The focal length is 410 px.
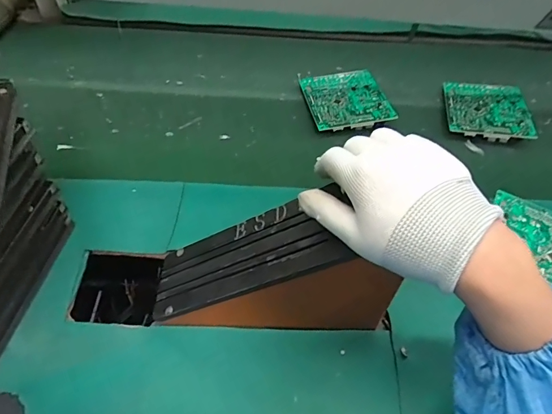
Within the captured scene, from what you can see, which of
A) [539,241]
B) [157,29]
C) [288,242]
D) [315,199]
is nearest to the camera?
[315,199]

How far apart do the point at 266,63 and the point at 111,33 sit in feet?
0.931

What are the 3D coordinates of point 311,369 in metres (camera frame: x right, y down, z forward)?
(0.034, 0.156, 0.392)

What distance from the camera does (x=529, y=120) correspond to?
1.889 ft

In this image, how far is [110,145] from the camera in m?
0.578

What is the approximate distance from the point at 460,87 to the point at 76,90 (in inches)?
24.15

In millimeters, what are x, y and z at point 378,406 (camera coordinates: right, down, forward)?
(94, 182, 374)

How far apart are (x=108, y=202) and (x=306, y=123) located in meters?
0.304

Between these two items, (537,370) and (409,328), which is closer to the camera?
(537,370)

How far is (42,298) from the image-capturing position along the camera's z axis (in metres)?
0.426

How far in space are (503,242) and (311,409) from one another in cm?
23.2

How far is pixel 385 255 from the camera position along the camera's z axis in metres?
0.265

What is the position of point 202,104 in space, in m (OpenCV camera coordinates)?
(-0.116, -0.161, 0.644)

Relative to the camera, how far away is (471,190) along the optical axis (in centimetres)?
26.5

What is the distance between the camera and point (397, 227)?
10.07 inches

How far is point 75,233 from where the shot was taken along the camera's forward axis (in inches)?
18.60

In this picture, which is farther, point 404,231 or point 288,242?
point 288,242

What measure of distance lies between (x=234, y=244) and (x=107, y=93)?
0.406 meters

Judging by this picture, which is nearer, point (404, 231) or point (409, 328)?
point (404, 231)

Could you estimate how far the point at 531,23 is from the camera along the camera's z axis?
53.2 cm

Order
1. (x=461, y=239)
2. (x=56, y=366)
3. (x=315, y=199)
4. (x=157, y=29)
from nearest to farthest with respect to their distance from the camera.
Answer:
(x=461, y=239) < (x=315, y=199) < (x=56, y=366) < (x=157, y=29)

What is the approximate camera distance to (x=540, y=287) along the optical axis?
25.5 cm

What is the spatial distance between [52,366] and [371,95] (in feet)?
1.778
